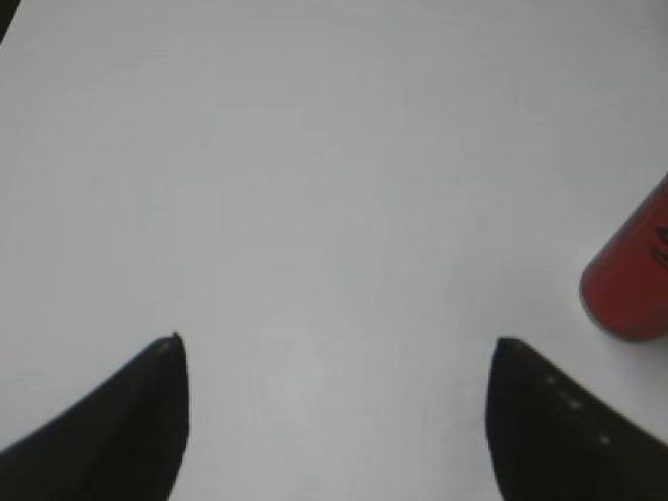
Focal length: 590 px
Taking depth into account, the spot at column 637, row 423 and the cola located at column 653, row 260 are 0.086 m apart.
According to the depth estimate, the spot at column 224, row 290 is 0.336 m from the camera.
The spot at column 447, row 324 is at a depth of 0.326 m.
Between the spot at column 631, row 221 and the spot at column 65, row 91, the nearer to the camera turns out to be the spot at column 631, row 221.
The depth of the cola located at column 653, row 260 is 0.265 m.
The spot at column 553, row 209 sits 0.364 m from the camera.
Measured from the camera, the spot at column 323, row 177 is 0.377 m away.
